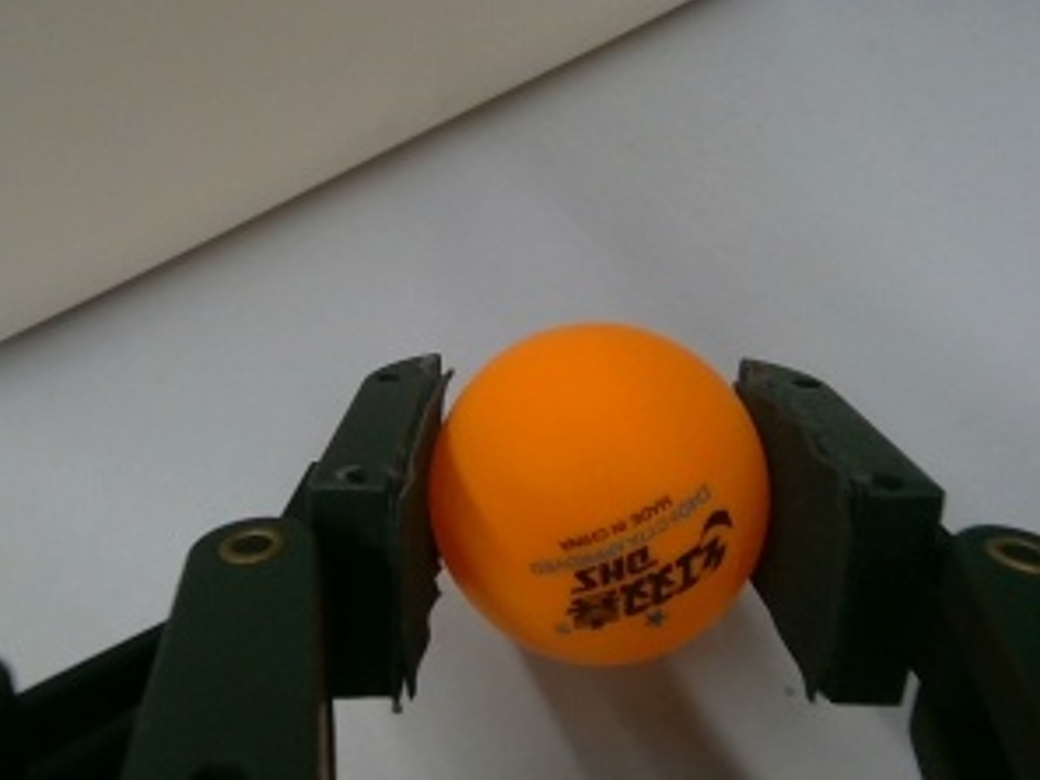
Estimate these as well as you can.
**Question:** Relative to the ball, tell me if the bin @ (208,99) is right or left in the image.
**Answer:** left

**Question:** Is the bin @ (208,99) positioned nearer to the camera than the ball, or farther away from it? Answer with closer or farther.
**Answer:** farther

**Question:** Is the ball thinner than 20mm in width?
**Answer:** no

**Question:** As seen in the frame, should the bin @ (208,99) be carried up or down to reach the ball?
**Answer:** down

